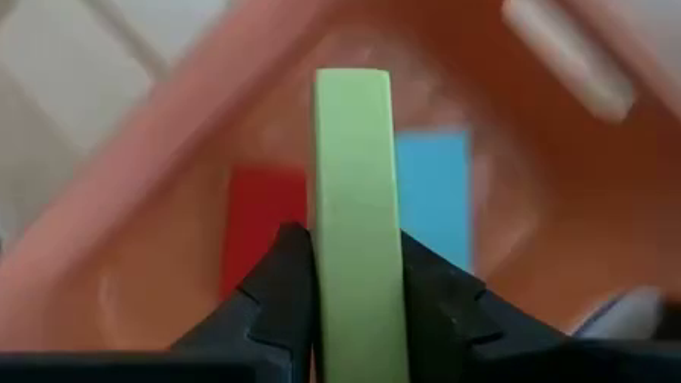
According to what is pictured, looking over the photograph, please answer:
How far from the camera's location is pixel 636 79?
135mm

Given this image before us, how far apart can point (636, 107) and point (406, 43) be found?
84 millimetres

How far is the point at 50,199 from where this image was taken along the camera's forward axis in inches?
7.73

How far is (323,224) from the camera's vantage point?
0.088m

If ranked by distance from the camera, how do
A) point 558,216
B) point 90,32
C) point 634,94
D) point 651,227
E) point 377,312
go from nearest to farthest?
point 377,312 → point 634,94 → point 651,227 → point 90,32 → point 558,216

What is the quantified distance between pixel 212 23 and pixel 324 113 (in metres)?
0.121

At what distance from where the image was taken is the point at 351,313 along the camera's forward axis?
8.6 centimetres

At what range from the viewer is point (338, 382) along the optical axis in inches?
3.29

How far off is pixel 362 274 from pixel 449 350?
0.82 inches

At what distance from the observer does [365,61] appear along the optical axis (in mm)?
196

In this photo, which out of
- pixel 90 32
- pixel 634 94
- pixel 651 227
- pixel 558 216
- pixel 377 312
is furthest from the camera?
pixel 558 216

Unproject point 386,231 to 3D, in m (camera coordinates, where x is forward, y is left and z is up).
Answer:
(0.090, -0.008, -0.007)

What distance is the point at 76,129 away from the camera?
0.193 m

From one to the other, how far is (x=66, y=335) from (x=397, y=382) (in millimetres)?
150

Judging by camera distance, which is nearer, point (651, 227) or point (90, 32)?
point (651, 227)

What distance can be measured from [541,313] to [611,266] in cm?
2.9

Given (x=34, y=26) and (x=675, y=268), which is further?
(x=34, y=26)

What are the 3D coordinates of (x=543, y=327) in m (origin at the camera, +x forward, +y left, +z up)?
(0.068, -0.026, -0.018)

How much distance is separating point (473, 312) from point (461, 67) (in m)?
0.144

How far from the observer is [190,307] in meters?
0.205

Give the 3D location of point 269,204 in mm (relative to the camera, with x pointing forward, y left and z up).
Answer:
(190, 28, -5)

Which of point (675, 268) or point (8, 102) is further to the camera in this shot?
point (8, 102)

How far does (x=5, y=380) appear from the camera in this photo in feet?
0.112
